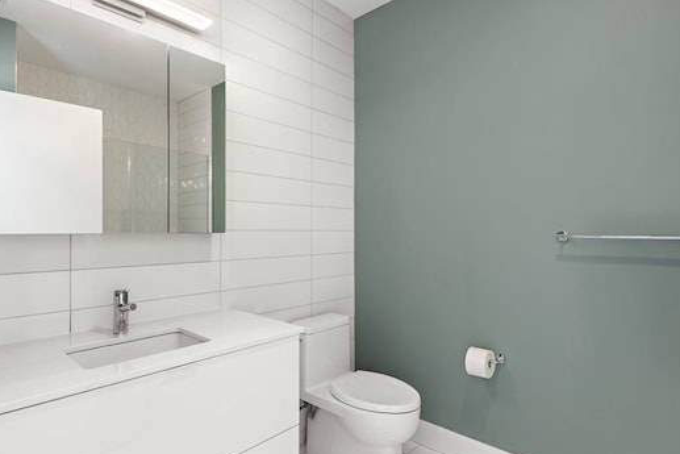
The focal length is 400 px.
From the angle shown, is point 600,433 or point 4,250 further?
point 600,433

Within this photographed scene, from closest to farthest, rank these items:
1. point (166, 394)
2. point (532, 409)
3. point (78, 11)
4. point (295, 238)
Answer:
1. point (166, 394)
2. point (78, 11)
3. point (532, 409)
4. point (295, 238)

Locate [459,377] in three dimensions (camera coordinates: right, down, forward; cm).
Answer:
(62, 78, 200)

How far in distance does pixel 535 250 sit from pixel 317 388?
1.23 m

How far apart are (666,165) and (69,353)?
218 cm

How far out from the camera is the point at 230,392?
4.15ft

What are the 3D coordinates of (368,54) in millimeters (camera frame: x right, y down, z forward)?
(183, -1065, 2475)

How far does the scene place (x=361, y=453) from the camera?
1.79 metres

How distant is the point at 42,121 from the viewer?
4.29 feet

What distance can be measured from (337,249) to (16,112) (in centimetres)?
160

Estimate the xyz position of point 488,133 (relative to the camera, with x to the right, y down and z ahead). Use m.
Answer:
(0.73, -0.46, 1.93)

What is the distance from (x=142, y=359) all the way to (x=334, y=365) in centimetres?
115

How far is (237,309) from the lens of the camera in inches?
73.3

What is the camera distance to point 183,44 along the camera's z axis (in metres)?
1.73

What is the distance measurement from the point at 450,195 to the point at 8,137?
1.80 meters

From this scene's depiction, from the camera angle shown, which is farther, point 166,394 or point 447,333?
point 447,333

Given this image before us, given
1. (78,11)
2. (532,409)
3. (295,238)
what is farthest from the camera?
(295,238)

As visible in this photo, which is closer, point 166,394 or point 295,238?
point 166,394

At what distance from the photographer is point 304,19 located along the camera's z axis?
7.38 ft

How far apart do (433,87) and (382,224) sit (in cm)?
81

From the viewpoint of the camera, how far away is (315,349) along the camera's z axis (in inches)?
77.9

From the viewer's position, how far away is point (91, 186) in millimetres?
1411

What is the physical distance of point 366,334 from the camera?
2439mm
